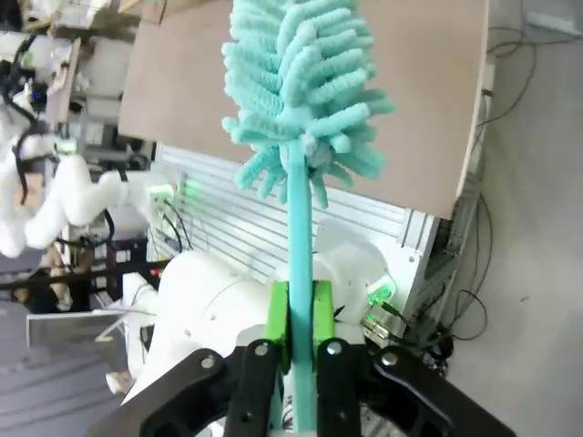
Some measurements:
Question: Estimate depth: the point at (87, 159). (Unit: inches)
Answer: 82.7 inches.

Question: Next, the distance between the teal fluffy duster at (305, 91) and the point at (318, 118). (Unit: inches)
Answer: About 0.5 inches apart.

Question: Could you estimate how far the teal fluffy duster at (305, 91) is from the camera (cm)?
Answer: 13.5 centimeters from the camera.

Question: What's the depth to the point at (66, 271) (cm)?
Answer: It's about 218.9 centimeters away.

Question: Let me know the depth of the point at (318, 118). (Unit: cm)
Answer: Looks like 14.1 centimeters.

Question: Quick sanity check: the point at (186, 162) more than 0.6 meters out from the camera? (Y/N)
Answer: Y

